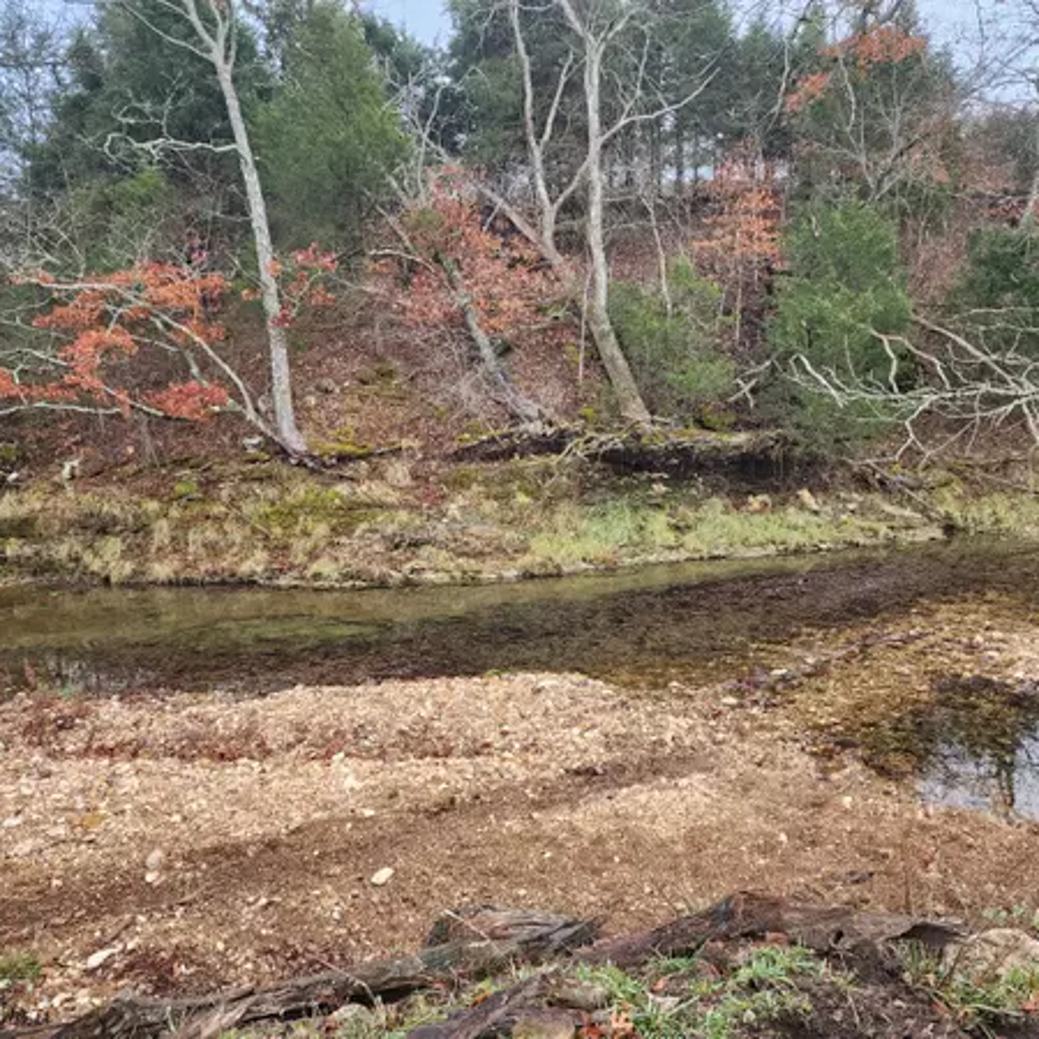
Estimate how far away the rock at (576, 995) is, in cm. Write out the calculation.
Endpoints: (552, 992), (608, 1002)
Physical size: about 21.3 cm
Size in pixels = sqrt((608 - 552)^2 + (1002 - 992)^2) = 57 px
Focal length: about 820 px
Distance = focal length * physical size / size in pixels = 820 * 21.3 / 57 = 306.4 cm
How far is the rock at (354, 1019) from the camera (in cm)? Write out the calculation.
Endpoints: (325, 1024), (377, 1023)
Physical size: about 21.9 cm
Size in pixels = sqrt((377 - 325)^2 + (1024 - 1023)^2) = 52 px
Distance = focal length * physical size / size in pixels = 820 * 21.9 / 52 = 345.3 cm
